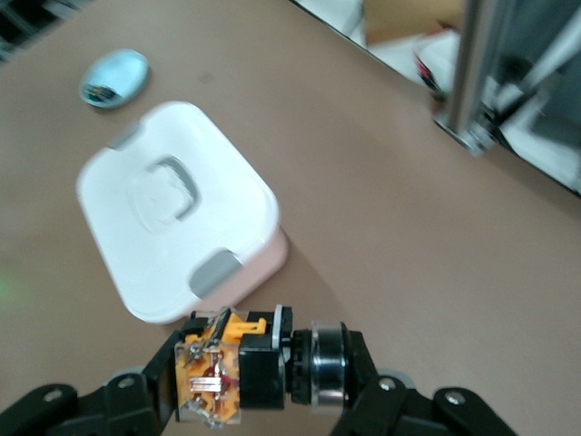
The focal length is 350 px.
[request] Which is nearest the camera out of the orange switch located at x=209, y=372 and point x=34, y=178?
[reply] The orange switch located at x=209, y=372.
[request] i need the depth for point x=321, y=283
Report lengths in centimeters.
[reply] Approximately 54 centimeters.
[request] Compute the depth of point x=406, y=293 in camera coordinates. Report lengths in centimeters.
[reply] Approximately 51 centimeters.
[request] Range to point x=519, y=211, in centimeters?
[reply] Approximately 51 centimeters.
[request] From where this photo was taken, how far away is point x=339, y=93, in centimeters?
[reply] Approximately 70 centimeters.
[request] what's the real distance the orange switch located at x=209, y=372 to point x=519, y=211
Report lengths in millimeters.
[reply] Approximately 533 millimeters.
